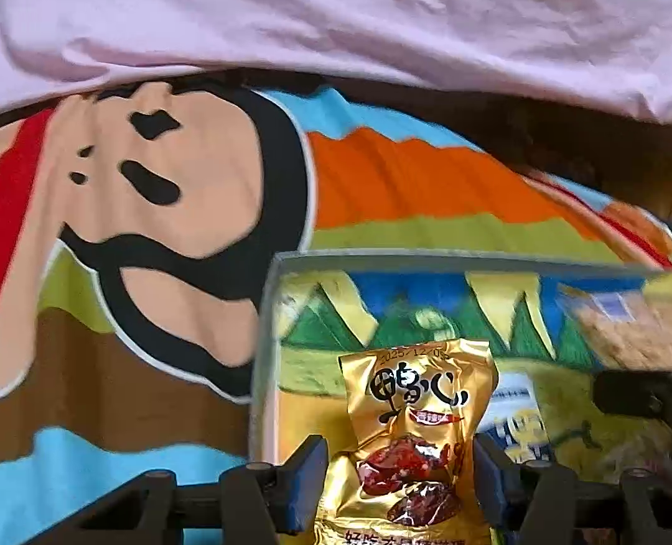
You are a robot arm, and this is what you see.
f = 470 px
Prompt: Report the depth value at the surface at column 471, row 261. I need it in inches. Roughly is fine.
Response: 11in.

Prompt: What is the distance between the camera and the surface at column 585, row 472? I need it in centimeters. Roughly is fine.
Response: 19cm.

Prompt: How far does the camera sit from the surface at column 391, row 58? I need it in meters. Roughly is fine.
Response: 0.39m.

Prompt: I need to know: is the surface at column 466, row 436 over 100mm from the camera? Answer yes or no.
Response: Yes.

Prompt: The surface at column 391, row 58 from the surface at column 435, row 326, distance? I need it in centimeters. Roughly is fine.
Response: 25cm.

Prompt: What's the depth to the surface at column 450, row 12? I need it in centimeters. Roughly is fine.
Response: 38cm.

